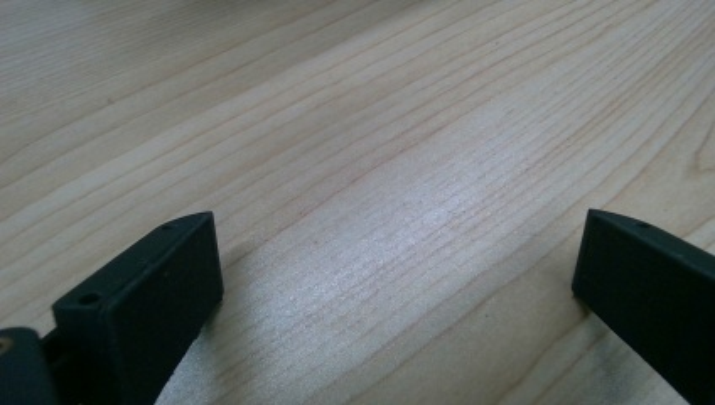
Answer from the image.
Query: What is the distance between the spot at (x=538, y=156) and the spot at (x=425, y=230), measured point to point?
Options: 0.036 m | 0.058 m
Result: 0.058 m
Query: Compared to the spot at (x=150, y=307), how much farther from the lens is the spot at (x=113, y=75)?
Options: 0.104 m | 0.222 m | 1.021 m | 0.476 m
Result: 0.104 m
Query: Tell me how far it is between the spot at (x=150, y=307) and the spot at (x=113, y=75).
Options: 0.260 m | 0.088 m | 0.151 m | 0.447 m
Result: 0.151 m
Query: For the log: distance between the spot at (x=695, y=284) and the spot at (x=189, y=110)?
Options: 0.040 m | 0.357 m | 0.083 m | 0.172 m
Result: 0.172 m
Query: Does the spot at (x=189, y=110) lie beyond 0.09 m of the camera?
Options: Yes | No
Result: Yes
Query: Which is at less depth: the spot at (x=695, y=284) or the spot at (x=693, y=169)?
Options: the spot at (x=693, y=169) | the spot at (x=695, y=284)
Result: the spot at (x=695, y=284)
